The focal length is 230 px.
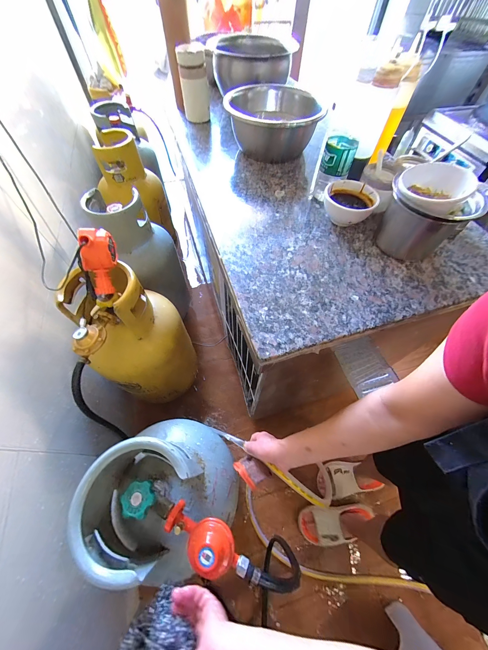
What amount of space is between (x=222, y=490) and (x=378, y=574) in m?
0.732

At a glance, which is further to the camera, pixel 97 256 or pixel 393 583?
pixel 393 583

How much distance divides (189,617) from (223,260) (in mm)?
579

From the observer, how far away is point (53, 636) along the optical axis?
0.465 meters

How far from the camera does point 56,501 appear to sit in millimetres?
528

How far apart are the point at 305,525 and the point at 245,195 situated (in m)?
1.101

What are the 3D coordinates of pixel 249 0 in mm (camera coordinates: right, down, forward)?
(20, -1311, 945)

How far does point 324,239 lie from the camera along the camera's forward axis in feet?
1.678

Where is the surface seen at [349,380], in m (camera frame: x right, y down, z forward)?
(0.523, 0.276, 1.166)

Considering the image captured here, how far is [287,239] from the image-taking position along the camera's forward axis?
1.670 ft

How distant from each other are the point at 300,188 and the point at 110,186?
0.908 metres

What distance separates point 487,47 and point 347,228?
7.329 feet

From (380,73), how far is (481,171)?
1.359 meters

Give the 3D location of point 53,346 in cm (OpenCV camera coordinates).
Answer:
(-49.8, 5.7, 61.3)

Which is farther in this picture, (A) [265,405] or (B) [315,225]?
(A) [265,405]

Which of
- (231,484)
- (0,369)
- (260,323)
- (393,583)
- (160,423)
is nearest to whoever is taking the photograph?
(260,323)

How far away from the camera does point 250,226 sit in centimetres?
53.0

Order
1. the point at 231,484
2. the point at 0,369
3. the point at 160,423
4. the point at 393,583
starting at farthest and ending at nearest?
1. the point at 393,583
2. the point at 160,423
3. the point at 231,484
4. the point at 0,369

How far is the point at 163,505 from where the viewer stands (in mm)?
433

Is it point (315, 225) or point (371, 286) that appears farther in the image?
point (315, 225)

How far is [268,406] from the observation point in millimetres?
1103

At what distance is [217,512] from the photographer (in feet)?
1.646

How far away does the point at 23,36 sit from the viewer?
1238 mm
